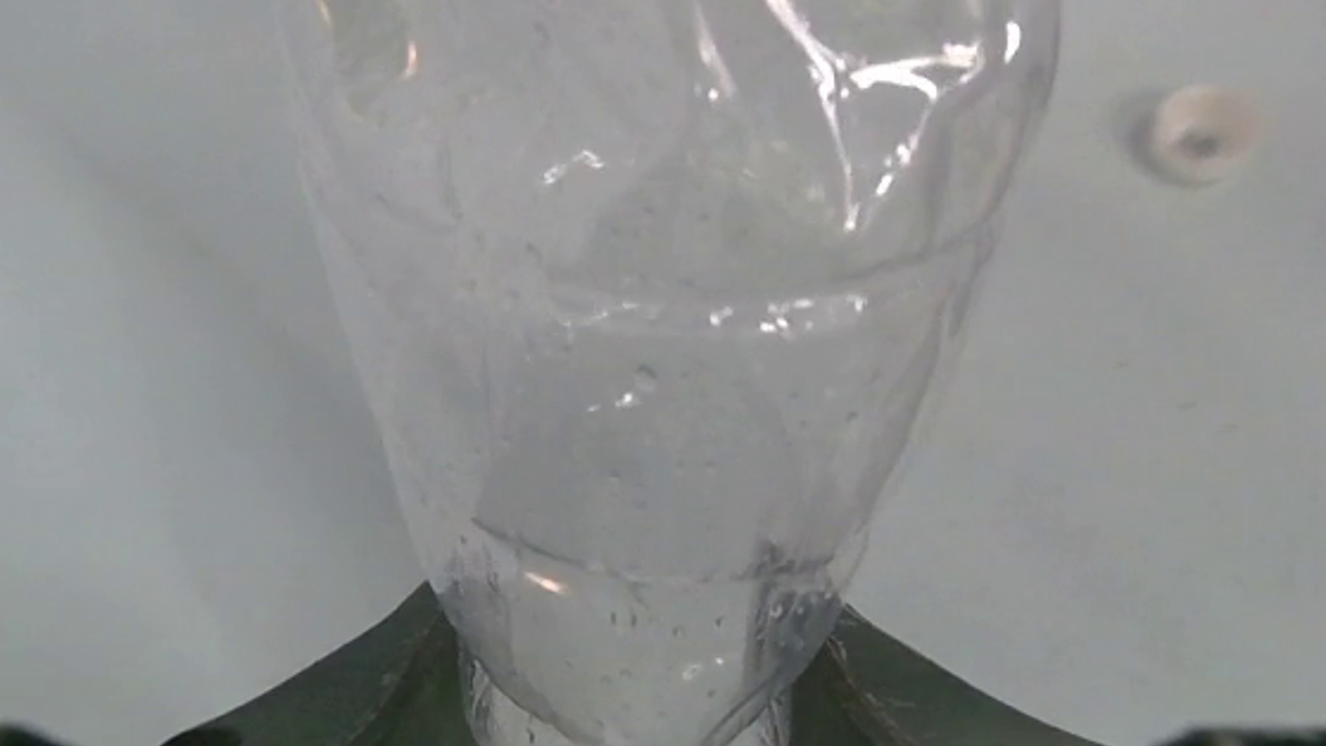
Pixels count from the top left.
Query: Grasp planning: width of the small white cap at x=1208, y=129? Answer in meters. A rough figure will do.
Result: approx. 0.04 meters
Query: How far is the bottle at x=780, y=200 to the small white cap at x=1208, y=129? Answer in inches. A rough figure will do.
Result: approx. 6 inches
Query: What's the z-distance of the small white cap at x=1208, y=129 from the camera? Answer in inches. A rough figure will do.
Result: approx. 12 inches
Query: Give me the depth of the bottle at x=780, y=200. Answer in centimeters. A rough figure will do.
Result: approx. 30 centimeters
